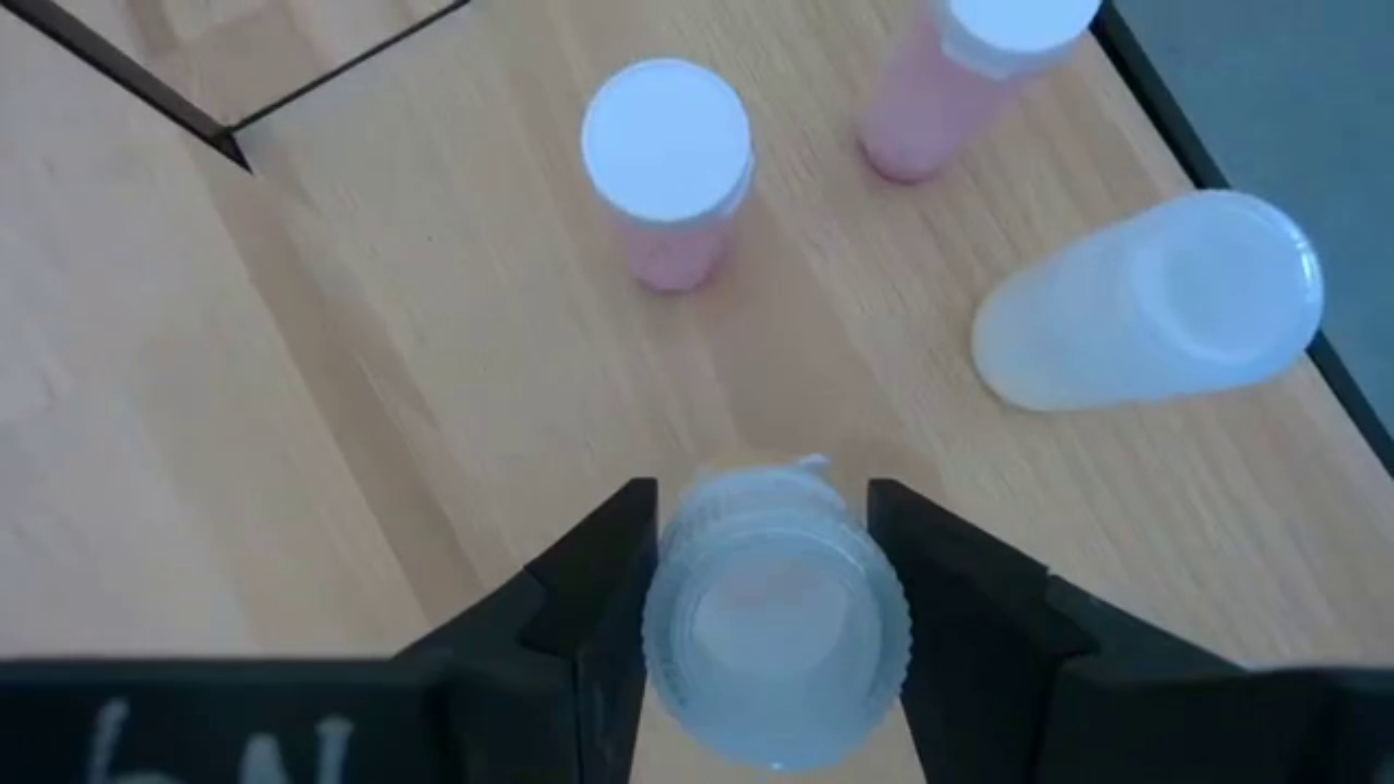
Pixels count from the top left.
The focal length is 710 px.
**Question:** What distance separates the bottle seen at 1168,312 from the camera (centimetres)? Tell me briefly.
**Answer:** Roughly 11.1 centimeters.

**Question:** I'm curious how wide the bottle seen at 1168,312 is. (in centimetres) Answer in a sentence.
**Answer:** That'd be about 3.0 centimeters.

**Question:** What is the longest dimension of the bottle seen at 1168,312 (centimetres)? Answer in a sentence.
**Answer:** I'd put the bottle seen at 1168,312 at 6.3 centimeters.

